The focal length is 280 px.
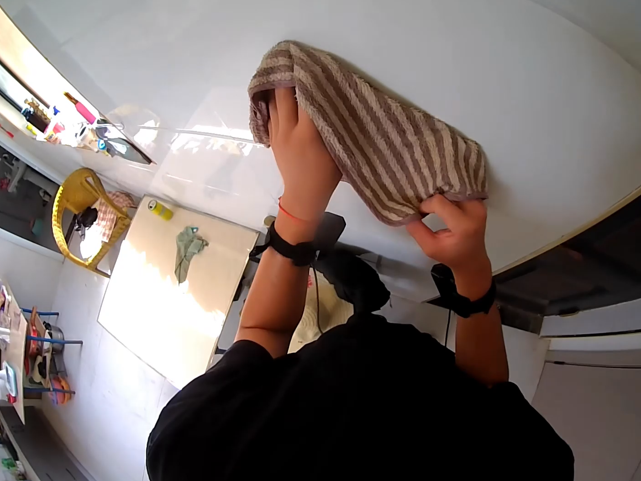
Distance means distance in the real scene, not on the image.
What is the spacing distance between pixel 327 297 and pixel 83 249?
5.779ft

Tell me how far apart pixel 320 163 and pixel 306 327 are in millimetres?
815

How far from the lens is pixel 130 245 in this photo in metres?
1.24

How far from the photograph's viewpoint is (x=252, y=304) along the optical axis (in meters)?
0.39

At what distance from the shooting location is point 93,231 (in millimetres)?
1506

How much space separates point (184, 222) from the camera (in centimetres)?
120.8

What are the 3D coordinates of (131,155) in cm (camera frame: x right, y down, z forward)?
(-59.0, -26.5, 70.0)

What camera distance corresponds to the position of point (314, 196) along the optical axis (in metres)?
0.31

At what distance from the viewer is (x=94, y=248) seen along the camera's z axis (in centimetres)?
146.5

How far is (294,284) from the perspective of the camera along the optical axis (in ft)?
1.25

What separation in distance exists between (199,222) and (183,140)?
2.180ft

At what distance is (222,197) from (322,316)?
69.3cm

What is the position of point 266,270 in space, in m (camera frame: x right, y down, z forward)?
(-0.073, 0.042, 0.377)

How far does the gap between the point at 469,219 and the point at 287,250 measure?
219 mm

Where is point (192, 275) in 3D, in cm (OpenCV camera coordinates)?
(-56.7, 15.8, 114.4)

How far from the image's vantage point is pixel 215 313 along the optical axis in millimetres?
1104

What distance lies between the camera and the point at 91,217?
158.1 centimetres
